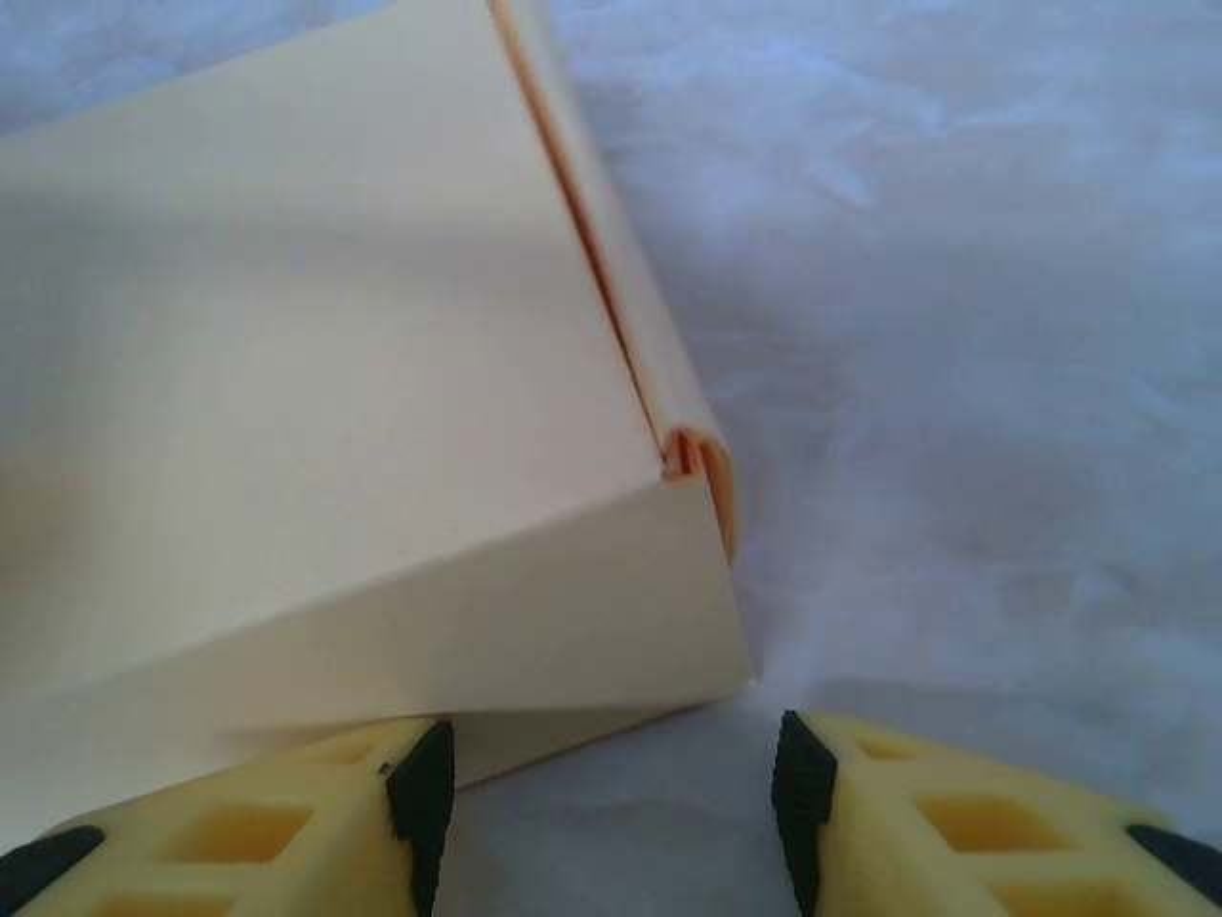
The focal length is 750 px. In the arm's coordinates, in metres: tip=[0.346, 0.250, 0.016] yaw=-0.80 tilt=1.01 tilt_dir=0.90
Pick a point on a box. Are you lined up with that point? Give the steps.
Box: pixel (285, 383)
Where the gripper would land if lowered straight down: (626, 760)
Offset right in the image ~ -0.032 m
Offset up in the image ~ 0.034 m
Image right, in the arm's axes = (cos(yaw), sin(yaw)) = (cos(-0.80), sin(-0.80)) = (0.697, -0.717)
Image up, in the arm's axes = (-sin(yaw), cos(yaw)) = (0.717, 0.697)
Move = offset right * image right + offset up * image up = -0.032 * (0.697, -0.717) + 0.034 * (0.717, 0.697) = (0.002, 0.047) m
Goal = tip + move = (0.346, 0.250) + (0.002, 0.047) = (0.348, 0.297) m
Length of the move = sqrt(0.002**2 + 0.047**2) = 0.047 m
Lined up (within 0.02 m)? 0.047 >= 0.02, so no
